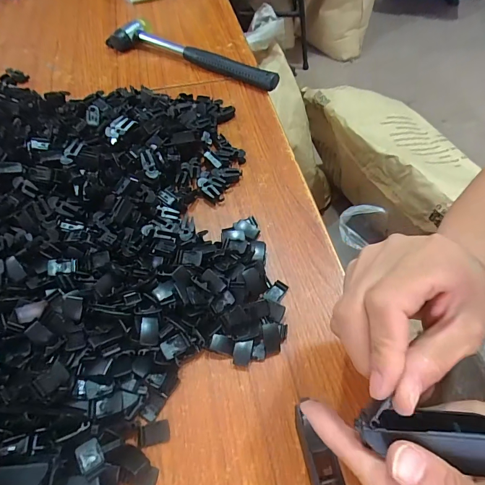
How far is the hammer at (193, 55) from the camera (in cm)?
45.8
